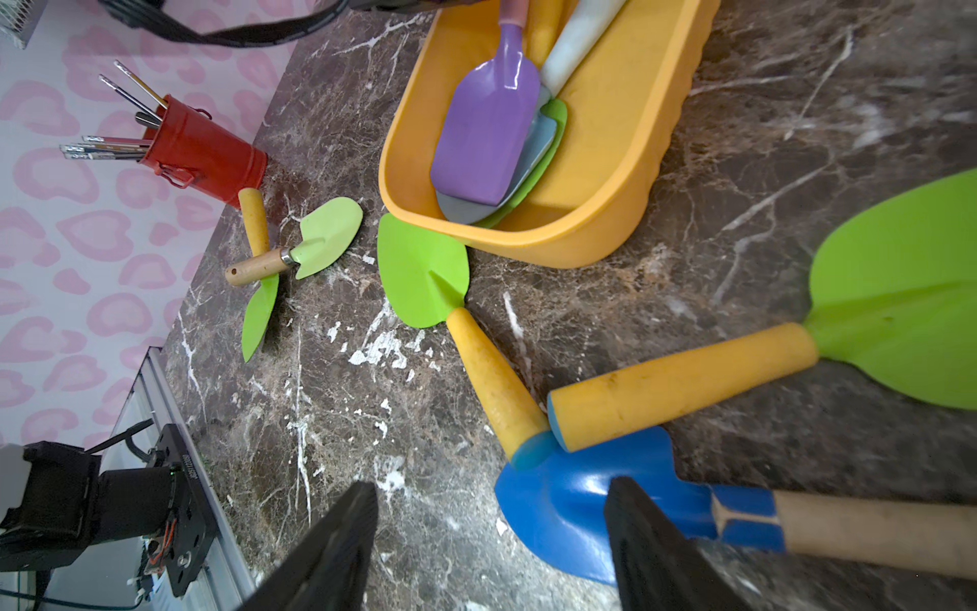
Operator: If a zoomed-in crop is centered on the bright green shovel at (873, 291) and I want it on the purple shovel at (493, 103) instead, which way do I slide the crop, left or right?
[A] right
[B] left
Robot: [B]
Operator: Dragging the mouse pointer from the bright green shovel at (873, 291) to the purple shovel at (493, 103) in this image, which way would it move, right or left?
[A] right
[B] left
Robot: [B]
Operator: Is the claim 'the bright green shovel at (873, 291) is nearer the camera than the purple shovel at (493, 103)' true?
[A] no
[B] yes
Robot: [B]
